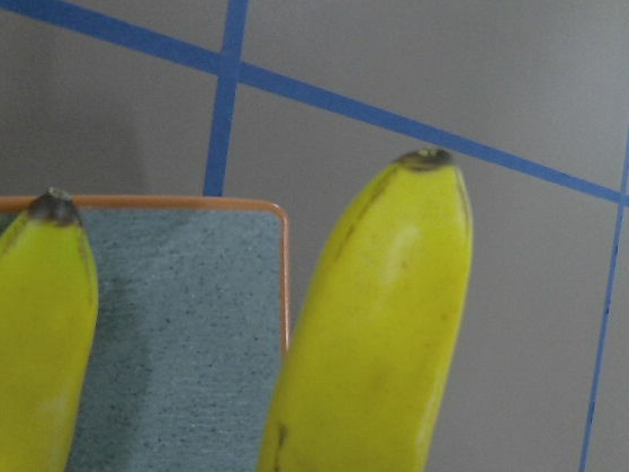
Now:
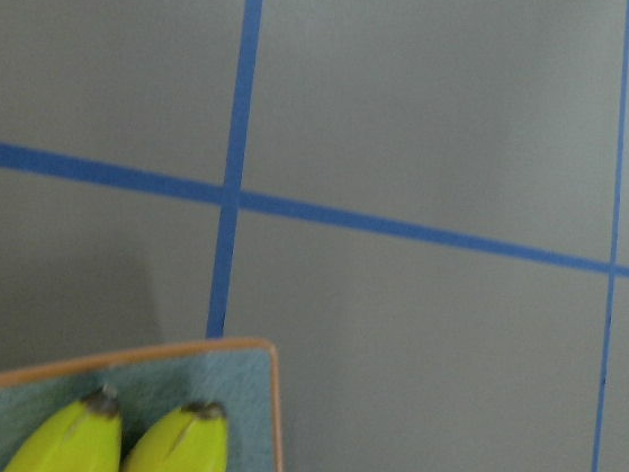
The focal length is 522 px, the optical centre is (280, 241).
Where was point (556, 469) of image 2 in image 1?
[578, 362]
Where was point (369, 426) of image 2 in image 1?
hidden
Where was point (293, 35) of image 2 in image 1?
out of view
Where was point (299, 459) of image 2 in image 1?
hidden
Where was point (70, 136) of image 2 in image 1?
out of view
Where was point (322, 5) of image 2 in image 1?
out of view
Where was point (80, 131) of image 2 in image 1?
out of view
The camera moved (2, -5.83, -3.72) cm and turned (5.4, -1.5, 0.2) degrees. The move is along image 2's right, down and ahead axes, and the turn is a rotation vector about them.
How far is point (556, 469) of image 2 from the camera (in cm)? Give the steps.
Match in image 1: (578, 362)
Lens distortion: small
With the camera's turn undone = (578, 362) rotated by (-5.4, 1.5, -0.2) degrees = (605, 416)
Disparity in y = 416 - 469 = -53 px
Pixels from centre = 416 - 241 = 175 px
Depth = (focal length * move down - pixels from centre * move ahead) / disparity = (522 * (-5.83) - 175 * (-3.72)) / (-53) = (-3043.26 - (-651)) / (-53) = -2392.26 / (-53) = 45.1 cm
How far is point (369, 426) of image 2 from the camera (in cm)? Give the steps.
Match in image 1: hidden, so can't triangulate
Depth ~ 34.3 cm
